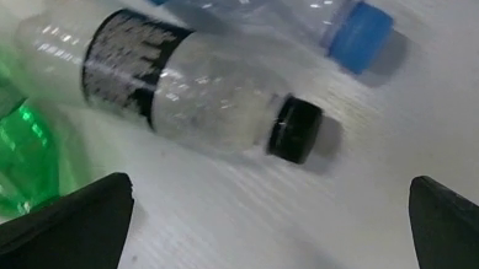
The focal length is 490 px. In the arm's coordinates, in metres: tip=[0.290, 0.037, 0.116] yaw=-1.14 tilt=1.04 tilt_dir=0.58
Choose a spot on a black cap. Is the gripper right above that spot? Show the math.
Black cap: pixel (296, 129)
Where the gripper would land: (326, 191)
Offset right in the picture ≈ -0.008 m
Offset up in the picture ≈ 0.028 m
Picture right, in the arm's axes = (cos(yaw), sin(yaw)) = (cos(-1.14), sin(-1.14)) = (0.418, -0.909)
Picture up, in the arm's axes = (-sin(yaw), cos(yaw)) = (0.909, 0.418)
Move = offset right * picture right + offset up * picture up = -0.008 * (0.418, -0.909) + 0.028 * (0.909, 0.418) = (0.022, 0.019) m
Target = tip + move = (0.290, 0.037) + (0.022, 0.019) = (0.312, 0.056) m
Length of the move = sqrt(0.022^2 + 0.019^2) = 0.029 m
Lined up (within 0.02 m)? 0.029 >= 0.02, so no
